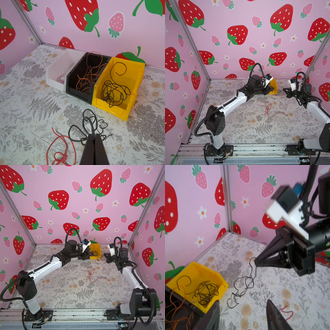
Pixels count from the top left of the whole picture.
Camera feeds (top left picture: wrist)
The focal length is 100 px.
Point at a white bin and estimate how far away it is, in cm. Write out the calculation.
Pixel: (61, 63)
Endpoints: (52, 86), (71, 49)
Size in pixels = √((71 − 52)² + (86 − 49)²) = 42 px
True size ≈ 18.9 cm
Distance from the camera = focal length × true size ÷ size in pixels = 100 × 18.9 ÷ 42 = 45.0 cm
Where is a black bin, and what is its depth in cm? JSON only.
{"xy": [78, 92], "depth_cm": 36.2}
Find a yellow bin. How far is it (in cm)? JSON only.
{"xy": [110, 107], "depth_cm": 30.6}
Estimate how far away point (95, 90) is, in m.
0.318
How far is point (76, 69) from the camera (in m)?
0.396
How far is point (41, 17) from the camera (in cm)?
61.7
